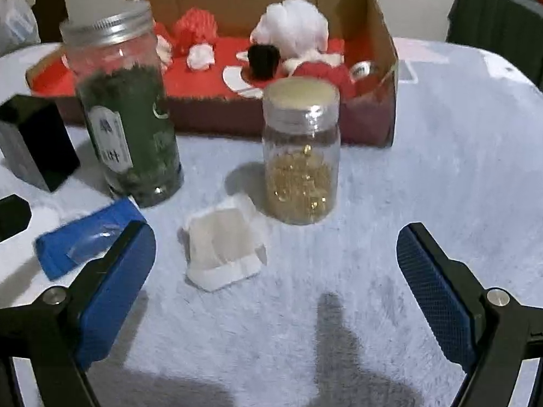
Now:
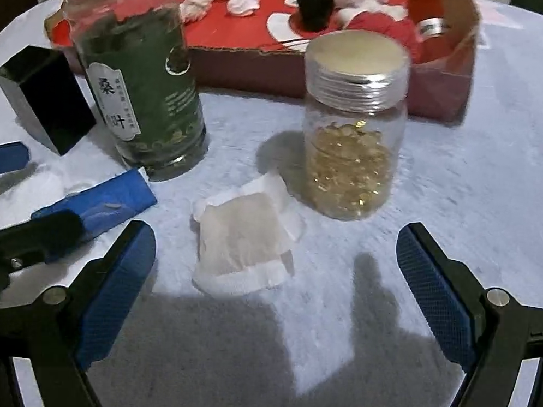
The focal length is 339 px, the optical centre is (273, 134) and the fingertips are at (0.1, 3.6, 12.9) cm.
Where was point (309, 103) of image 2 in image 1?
[266, 136]
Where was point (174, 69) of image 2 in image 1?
[159, 112]
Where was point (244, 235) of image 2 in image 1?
[225, 237]
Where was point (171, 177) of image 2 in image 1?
[156, 204]
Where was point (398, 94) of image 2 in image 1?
[331, 120]
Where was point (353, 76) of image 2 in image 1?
[299, 108]
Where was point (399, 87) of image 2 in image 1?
[332, 114]
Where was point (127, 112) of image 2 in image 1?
[122, 147]
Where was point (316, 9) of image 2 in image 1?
[264, 61]
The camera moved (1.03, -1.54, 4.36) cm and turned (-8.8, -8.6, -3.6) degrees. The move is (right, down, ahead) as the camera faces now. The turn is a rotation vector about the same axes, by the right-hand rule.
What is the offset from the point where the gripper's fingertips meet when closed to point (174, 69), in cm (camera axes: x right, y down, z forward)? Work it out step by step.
Same point in image 1: (159, 112)
Lens distortion: small
Without the rotation = (159, 112) rotated by (8.8, 8.6, 3.6) degrees = (215, 55)
Disparity in x = 215 − 174 = 41 px
Pixels from centre = 215 − 273 = -58 px
Depth = (focal length × move right − pixels from centre × move ahead) / disparity = (339 × 1.03 − (-58) × 4.36) / 41 = (349.17 − (-252.88)) / 41 = 602.05 / 41 = 14.7 cm
Right of the camera ≈ -4.5 cm
Down from the camera ≈ -3.0 cm
Offset = (right, down, depth) − fingertips = (-4.5, -3.0, 14.7) − (0.1, 3.6, 12.9) = (-4.6, -6.6, 1.8) cm
Would the fingertips close on that exact spot? no
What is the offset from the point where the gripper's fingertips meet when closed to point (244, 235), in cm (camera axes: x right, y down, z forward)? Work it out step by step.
Same point in image 1: (225, 237)
Lens distortion: small
Without the rotation = (225, 237) rotated by (8.8, 8.6, 3.6) degrees = (273, 180)
Disparity in y = 180 − 235 = -55 px
Pixels from centre = 180 − 134 = 46 px
Depth = (focal length × move down − pixels from centre × move ahead) / disparity = (339 × (-1.54) − 46 × 4.36) / (-55) = (-522.06 − 200.56) / (-55) = -722.62 / (-55) = 13.1 cm
Right of the camera = (x − centre x) × depth / focal length = (244 − 273) × 13.1 / 339 = -1.1 cm
Down from the camera = (y − centre y) × depth / focal length = (235 − 134) × 13.1 / 339 = 3.9 cm
Offset = (right, down, depth) − fingertips = (-1.1, 3.9, 13.1) − (0.1, 3.6, 12.9) = (-1.2, 0.3, 0.2) cm
Would the fingertips close on that exact spot? yes
